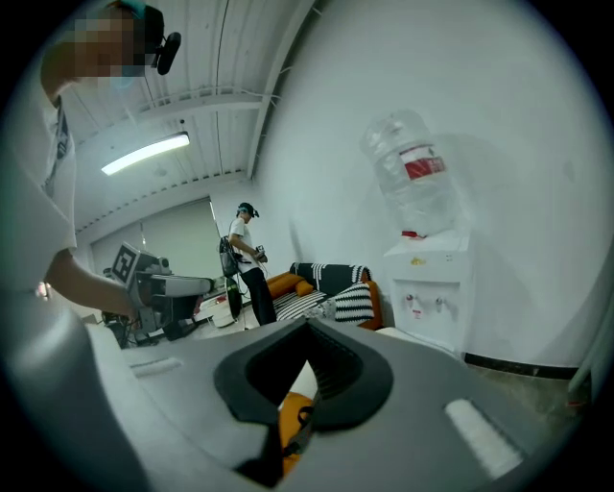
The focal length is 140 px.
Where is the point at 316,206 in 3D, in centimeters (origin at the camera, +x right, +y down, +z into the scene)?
(9.8, -39.6, 138.5)

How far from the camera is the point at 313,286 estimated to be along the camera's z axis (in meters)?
1.623

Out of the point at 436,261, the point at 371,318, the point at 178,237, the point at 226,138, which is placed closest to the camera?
the point at 436,261

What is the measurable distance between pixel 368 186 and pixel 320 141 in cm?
59.6

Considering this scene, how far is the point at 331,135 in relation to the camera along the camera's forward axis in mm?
918

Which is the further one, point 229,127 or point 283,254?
point 283,254

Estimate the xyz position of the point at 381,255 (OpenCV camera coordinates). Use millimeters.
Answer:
(499, 57, 894)

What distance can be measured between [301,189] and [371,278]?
1.133 metres

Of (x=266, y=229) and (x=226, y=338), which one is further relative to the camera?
(x=266, y=229)

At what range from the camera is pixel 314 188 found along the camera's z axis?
1326mm

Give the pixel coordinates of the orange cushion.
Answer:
(291, 410)

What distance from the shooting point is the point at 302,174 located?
1412mm

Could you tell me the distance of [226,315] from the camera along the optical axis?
222.5 centimetres

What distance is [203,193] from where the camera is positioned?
268.8 centimetres

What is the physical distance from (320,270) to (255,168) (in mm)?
2599

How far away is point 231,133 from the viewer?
5.780 ft

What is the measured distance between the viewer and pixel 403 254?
443 mm

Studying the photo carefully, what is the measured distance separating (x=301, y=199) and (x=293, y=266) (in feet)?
3.847
